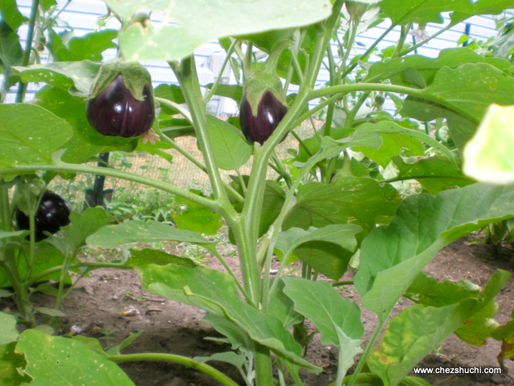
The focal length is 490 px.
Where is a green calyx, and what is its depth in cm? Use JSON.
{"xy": [266, 79], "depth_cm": 52.9}
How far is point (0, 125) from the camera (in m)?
0.439
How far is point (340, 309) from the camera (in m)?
0.487
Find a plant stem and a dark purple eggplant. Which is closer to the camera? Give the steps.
Plant stem: at (220, 73), depth ≈ 55.6 cm
Dark purple eggplant: at (121, 110), depth ≈ 50.3 cm
Comparison: 50.3 < 55.6
Closer to the camera: dark purple eggplant
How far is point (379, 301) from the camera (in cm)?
44.5
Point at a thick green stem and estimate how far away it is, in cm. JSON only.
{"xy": [202, 129], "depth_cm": 47.6}
